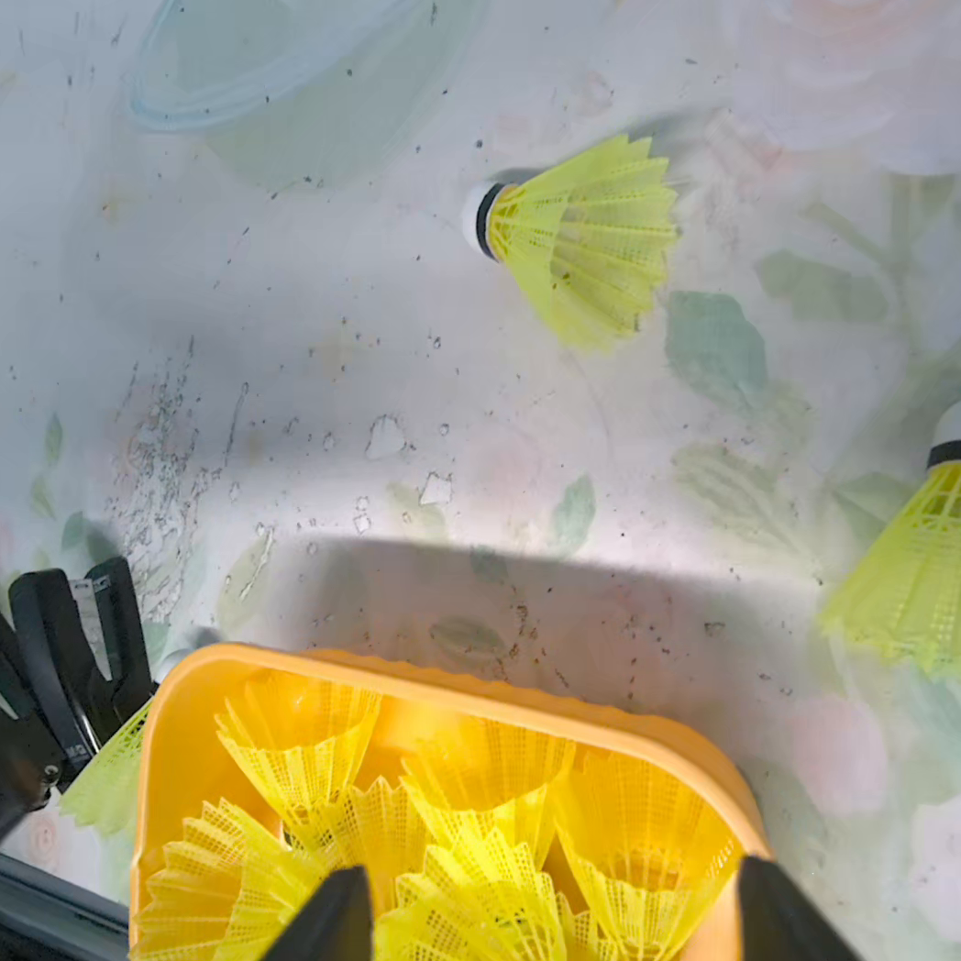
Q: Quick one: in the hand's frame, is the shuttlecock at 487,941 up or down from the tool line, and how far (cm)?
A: down: 11.9
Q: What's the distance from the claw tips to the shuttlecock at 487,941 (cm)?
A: 13.8
